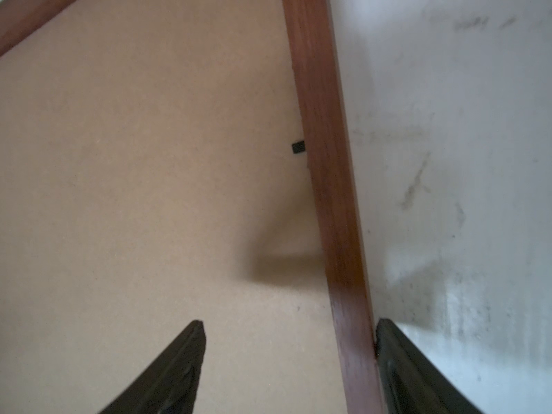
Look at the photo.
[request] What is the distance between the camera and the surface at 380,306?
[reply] 0.101 meters
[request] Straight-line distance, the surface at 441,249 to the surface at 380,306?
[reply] 0.035 meters
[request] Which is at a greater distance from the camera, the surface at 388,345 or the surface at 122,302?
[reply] The surface at 122,302
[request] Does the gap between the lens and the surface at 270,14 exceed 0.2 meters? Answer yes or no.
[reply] No
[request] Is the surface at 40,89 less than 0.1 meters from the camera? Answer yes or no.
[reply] No
